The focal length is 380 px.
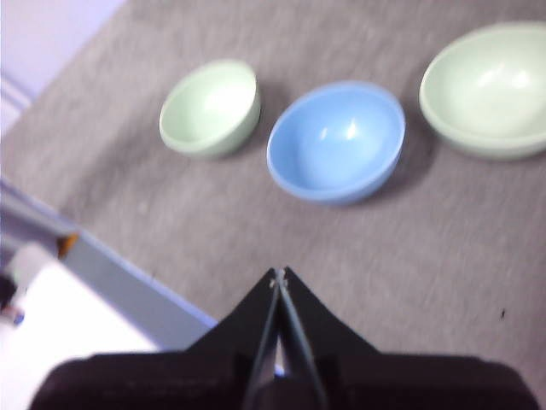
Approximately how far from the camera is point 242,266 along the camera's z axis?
15.97 inches

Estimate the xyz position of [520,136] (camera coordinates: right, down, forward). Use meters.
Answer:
(0.222, -0.062, 0.357)

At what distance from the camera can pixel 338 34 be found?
52.3 cm

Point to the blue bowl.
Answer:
(337, 141)

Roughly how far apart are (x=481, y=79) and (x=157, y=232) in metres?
0.395

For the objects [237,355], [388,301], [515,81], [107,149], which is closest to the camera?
[237,355]

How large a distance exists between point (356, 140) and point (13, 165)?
24.44 inches

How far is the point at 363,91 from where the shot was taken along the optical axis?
395 millimetres

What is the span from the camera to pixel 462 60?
0.370 metres

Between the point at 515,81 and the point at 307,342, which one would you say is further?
the point at 515,81

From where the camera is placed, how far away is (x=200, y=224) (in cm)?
45.6

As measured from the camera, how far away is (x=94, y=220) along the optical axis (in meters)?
0.530

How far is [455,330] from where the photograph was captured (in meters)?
0.303

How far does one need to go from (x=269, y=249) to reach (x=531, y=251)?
0.233 m

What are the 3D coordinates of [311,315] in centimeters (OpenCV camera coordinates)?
(0.8, 2.8, 9.6)

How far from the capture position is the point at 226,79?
51.2cm

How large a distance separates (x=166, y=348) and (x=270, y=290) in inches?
13.39

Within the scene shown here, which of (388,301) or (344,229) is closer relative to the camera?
(388,301)
